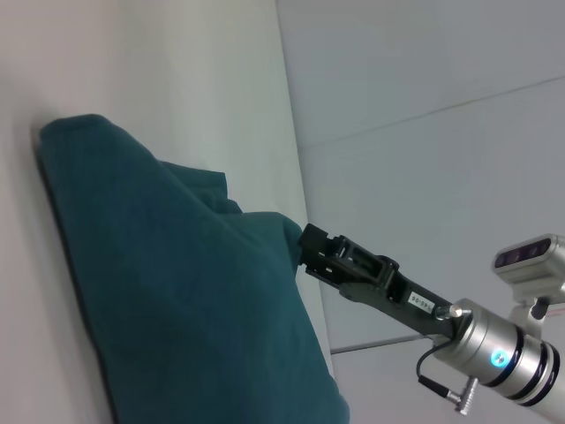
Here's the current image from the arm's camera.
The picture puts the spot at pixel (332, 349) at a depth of 851 mm.
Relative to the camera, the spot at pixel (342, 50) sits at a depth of 1012 mm.
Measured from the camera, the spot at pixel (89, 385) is 257 mm away.
